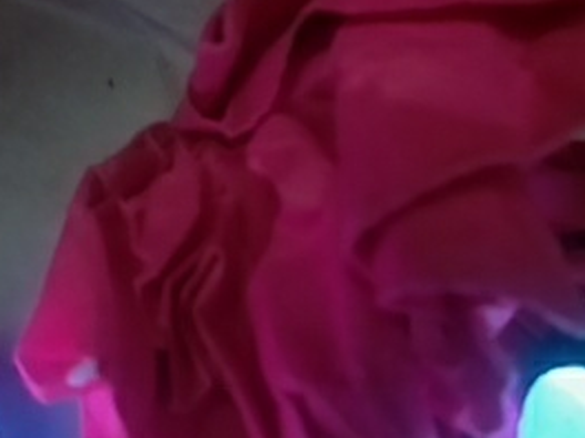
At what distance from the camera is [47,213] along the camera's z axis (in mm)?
85

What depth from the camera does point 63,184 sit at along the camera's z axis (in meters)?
0.085

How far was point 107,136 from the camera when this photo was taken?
0.280ft

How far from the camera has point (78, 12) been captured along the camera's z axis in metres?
0.084

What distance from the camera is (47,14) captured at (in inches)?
3.32

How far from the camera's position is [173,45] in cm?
8.4

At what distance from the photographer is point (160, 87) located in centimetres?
8.5

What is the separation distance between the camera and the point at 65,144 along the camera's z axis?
0.279ft
